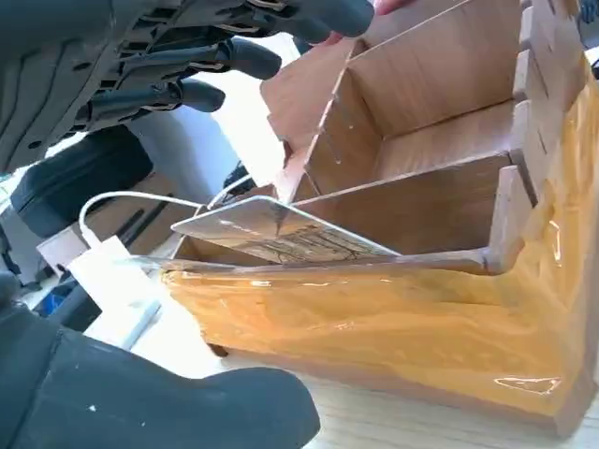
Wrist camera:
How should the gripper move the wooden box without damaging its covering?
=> Hold it firmly by its wooden walls and avoid snagging or tearing the film.
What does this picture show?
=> A dark robotic hand is held near a wooden box with compartments, which has shiny orange film on its outside and sits on a light surface.
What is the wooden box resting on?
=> A light-coloured surface
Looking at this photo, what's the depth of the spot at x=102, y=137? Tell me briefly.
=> 687 millimetres.
